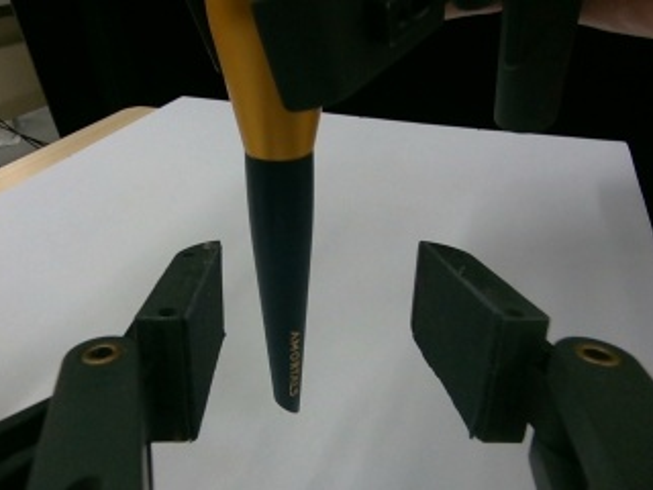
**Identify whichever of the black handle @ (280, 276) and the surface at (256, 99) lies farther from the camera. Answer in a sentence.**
Looking at the black handle @ (280, 276) and the surface at (256, 99), the one further back is the black handle @ (280, 276).

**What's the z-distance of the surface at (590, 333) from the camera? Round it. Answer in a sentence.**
The distance from the camera to the surface at (590, 333) comes out to 10 in.

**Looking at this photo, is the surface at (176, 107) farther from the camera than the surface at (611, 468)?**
yes

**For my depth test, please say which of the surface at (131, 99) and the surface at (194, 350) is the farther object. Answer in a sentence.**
Looking at the surface at (131, 99) and the surface at (194, 350), the one further back is the surface at (131, 99).

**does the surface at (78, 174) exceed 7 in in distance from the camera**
yes

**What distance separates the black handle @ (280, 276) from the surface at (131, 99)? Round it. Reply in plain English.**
Straight-line distance, the black handle @ (280, 276) to the surface at (131, 99): 54 in.

